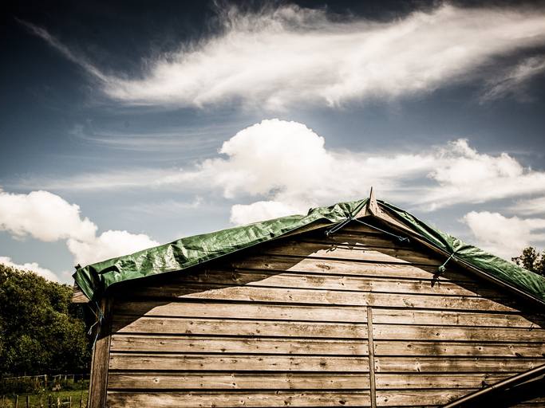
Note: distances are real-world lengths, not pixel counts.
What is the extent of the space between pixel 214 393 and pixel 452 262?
4.64m

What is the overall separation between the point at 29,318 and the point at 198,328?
130 feet

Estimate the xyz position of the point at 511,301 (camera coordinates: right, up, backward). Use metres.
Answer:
(4.35, -1.79, -6.48)

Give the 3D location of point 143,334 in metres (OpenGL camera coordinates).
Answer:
(-1.88, -1.91, -5.02)

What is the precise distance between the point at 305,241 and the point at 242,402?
8.68 ft

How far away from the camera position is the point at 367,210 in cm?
620

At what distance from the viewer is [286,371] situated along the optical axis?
210 inches

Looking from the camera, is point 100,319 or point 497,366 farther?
point 497,366

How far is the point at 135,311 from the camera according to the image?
507cm

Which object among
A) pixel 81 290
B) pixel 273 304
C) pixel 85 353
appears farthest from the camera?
pixel 85 353

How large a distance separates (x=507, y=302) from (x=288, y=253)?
4166 millimetres

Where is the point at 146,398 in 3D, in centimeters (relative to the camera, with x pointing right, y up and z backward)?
(-176, -272, -482)

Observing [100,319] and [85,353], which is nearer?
[100,319]

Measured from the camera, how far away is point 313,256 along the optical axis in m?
5.94

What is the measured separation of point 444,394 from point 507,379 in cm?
117

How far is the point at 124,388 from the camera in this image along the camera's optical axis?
4.79 m

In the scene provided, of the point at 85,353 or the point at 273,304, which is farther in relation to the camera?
the point at 85,353

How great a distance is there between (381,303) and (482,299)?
6.47ft

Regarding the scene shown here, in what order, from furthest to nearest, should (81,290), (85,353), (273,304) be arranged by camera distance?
(85,353) → (273,304) → (81,290)

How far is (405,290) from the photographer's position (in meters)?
6.11

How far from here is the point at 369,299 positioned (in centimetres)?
593

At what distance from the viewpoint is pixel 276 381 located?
526 centimetres

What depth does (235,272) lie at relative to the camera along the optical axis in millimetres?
5566
